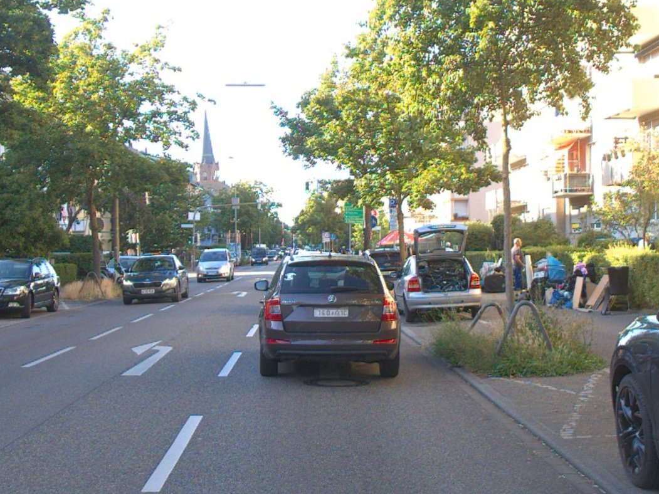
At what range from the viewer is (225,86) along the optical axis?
137 feet

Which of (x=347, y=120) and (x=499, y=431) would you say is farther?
(x=347, y=120)

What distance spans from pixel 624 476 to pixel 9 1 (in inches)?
572

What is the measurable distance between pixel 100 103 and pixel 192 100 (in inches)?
149

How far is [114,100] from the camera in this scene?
35221mm

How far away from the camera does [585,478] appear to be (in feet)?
23.1

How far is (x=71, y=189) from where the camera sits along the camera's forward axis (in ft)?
116

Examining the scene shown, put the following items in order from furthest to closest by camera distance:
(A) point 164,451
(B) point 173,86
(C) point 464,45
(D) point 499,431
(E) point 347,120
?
(B) point 173,86
(E) point 347,120
(C) point 464,45
(D) point 499,431
(A) point 164,451

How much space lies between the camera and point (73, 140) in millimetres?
34344

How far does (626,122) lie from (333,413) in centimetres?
3823

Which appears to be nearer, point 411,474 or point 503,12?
point 411,474

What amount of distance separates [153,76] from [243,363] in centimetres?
2096

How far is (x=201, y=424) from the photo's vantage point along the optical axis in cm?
903

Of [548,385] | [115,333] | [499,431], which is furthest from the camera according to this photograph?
[115,333]

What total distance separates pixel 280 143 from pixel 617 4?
32.1 metres

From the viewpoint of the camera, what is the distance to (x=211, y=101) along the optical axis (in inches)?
1397

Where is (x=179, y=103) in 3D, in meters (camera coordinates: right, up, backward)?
(-5.28, 4.81, -35.54)

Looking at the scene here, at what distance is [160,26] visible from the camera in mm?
35012

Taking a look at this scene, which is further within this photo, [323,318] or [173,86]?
[173,86]

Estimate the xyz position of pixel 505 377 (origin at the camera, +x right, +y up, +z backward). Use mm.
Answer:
(2134, -1510, -12285)

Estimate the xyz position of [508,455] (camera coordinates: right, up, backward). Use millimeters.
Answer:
(1382, -1536, -7853)

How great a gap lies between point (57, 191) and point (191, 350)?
60.8 feet

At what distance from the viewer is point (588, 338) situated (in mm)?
16339
